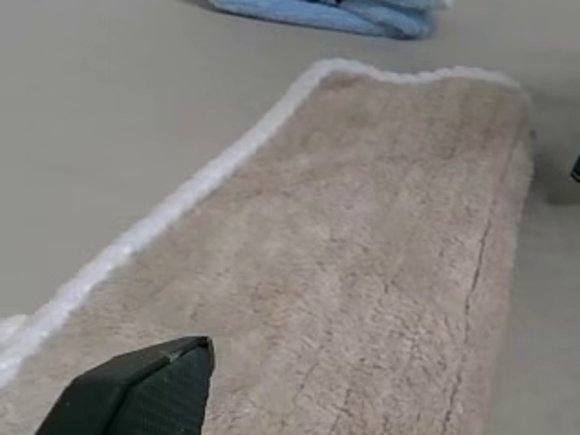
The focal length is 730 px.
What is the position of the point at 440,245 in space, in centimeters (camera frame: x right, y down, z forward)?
(5.3, 1.0, 24.9)

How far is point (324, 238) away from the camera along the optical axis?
245 millimetres

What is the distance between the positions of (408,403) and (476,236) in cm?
9.4

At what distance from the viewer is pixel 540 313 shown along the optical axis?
22.6 cm

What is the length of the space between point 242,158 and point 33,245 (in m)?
0.09

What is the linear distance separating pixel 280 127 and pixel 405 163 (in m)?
0.06

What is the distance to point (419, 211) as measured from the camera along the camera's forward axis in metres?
0.27

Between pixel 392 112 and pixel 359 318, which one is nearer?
pixel 359 318

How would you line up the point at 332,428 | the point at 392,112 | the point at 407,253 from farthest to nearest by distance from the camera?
1. the point at 392,112
2. the point at 407,253
3. the point at 332,428

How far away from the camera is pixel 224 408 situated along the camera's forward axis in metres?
0.17

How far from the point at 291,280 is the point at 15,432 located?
0.09 metres

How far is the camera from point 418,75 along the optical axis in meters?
0.38

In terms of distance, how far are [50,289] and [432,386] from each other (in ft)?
0.38

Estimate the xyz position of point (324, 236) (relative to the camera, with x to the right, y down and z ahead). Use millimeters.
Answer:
(12, 7, 246)

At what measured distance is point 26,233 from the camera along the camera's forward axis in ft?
0.81

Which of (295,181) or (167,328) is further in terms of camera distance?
(295,181)

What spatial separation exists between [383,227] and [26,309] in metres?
0.12

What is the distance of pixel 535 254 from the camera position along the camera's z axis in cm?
25.5

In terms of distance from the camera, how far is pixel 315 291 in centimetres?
21.9

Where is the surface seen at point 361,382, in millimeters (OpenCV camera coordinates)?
(19, 44, 185)

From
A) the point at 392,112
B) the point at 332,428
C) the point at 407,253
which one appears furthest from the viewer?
the point at 392,112

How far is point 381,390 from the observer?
0.604 feet

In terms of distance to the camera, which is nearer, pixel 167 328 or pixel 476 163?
pixel 167 328
